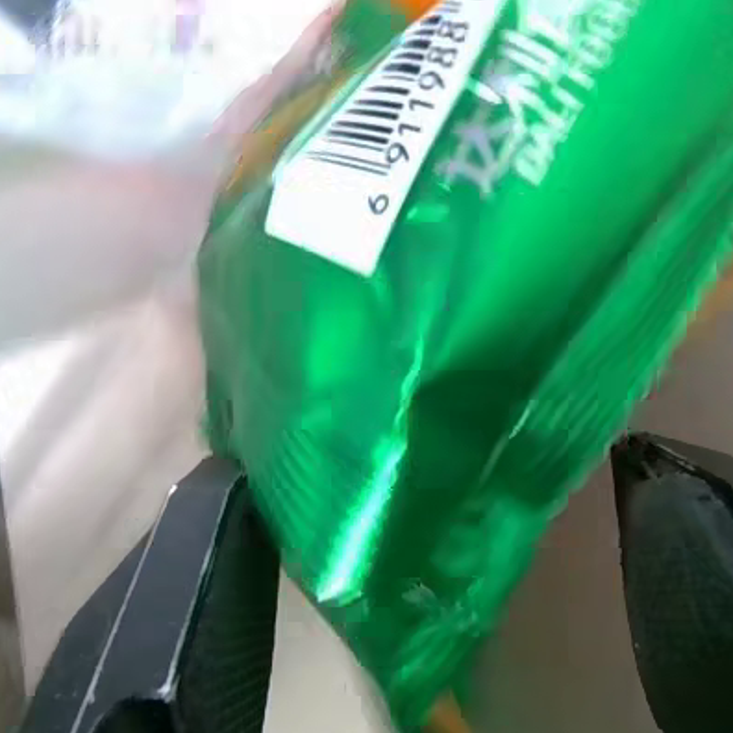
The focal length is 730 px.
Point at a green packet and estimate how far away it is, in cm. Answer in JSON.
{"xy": [471, 265], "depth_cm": 6.8}
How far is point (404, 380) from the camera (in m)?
0.068
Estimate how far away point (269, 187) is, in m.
0.084
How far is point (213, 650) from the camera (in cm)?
6.6
